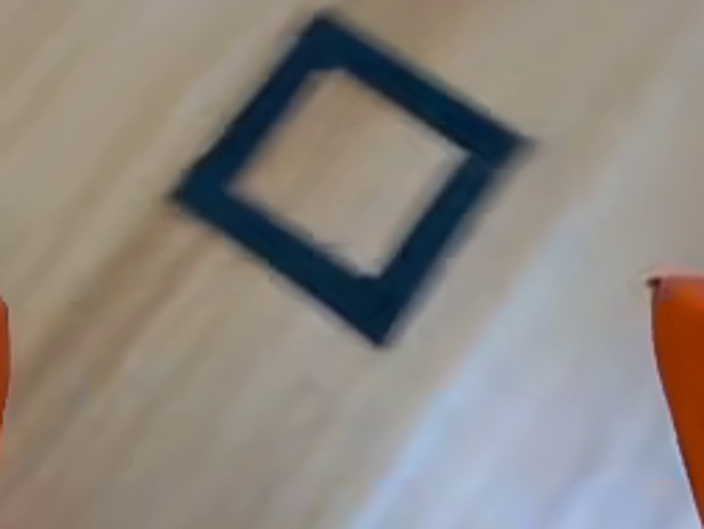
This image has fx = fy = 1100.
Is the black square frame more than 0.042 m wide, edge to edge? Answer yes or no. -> Yes
